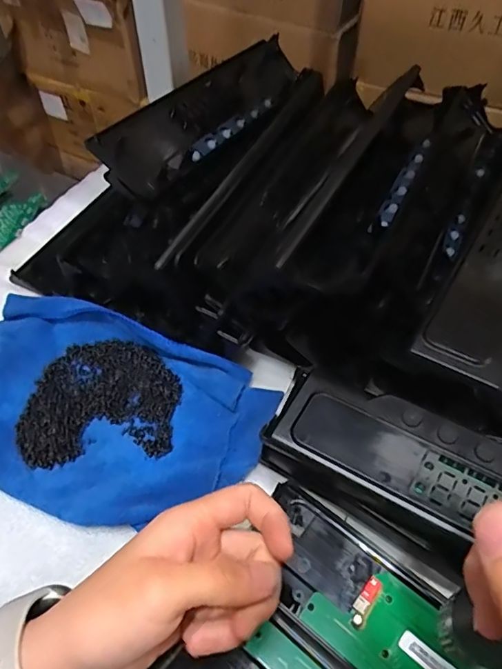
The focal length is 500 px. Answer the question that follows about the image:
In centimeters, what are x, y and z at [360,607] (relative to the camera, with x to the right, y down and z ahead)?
(6.2, 15.5, 28.6)

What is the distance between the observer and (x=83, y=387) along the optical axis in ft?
1.285

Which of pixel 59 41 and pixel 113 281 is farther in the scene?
pixel 59 41

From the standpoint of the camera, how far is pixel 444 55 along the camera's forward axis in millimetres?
862

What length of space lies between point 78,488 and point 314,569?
0.165 metres

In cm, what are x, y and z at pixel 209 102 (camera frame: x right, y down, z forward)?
(-3.6, -20.4, 44.2)

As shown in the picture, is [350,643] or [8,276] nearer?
[350,643]

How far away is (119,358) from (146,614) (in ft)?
0.747

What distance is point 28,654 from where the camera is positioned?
0.713 ft

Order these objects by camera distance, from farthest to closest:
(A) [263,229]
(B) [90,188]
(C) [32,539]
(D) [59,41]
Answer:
(D) [59,41] → (B) [90,188] → (A) [263,229] → (C) [32,539]

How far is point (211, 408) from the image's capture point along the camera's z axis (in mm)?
372

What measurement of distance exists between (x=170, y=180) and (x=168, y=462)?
0.203 metres

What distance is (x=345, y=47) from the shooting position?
1106mm

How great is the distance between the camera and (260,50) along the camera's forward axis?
0.494 m

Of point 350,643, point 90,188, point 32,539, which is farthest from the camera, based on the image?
point 90,188

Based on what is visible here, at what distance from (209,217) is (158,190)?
44 millimetres

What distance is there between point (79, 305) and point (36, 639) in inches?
9.90

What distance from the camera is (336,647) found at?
0.279 meters

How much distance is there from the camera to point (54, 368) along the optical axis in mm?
401

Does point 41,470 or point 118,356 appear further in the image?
point 118,356

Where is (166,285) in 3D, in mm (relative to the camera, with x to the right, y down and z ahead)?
(-57, -33, 342)

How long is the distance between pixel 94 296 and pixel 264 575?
0.918 ft

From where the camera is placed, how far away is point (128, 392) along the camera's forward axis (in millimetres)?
389
